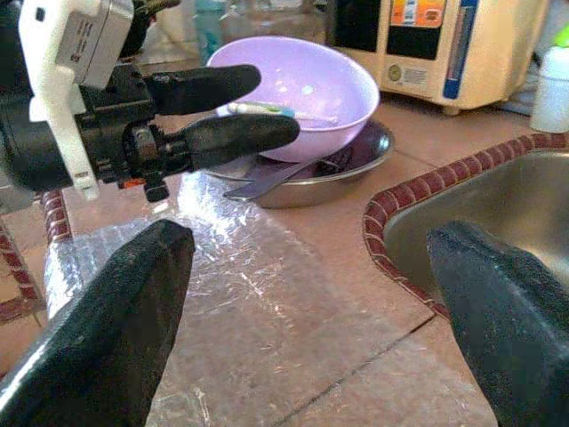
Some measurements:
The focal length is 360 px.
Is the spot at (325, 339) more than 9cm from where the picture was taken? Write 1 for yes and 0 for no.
1
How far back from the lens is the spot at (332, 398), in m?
Approx. 0.139m.
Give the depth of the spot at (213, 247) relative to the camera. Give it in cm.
Approx. 22.4cm.
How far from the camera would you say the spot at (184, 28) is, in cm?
Approx. 80.0cm.
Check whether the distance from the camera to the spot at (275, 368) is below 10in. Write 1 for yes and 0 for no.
1
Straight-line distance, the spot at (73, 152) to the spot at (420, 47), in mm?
Approx. 385mm.
